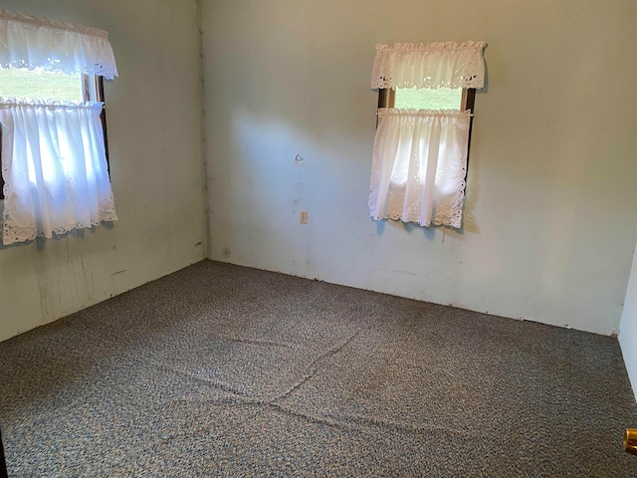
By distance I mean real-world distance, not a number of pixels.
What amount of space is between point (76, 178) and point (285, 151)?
5.27 ft

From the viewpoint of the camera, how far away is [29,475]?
176 centimetres

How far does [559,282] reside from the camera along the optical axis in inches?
124

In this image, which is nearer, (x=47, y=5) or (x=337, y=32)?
(x=47, y=5)

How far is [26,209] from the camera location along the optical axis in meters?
2.71

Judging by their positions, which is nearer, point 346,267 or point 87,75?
point 87,75

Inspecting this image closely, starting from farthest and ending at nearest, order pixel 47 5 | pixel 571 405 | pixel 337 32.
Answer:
pixel 337 32 > pixel 47 5 > pixel 571 405

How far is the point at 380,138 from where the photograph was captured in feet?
11.1

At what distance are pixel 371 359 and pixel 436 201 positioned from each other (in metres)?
1.30

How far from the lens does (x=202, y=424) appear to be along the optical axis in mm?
2059

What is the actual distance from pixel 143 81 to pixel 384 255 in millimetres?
2301

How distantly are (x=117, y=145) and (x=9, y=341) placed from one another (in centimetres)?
148

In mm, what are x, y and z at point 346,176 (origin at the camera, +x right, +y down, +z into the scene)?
(228, -499, 3648)

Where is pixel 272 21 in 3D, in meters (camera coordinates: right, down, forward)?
(-0.37, -1.74, 3.64)

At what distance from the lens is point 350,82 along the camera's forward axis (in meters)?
3.46

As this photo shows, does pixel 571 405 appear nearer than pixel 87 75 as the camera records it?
Yes

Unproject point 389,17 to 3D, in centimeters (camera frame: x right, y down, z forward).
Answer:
(51, -158, 325)

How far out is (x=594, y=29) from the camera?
2.75m

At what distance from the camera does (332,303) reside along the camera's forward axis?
3.50 meters

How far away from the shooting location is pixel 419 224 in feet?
11.4

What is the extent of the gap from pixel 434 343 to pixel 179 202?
245 centimetres

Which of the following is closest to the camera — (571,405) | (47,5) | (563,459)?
(563,459)

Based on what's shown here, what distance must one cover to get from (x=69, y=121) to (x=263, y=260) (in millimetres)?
1943
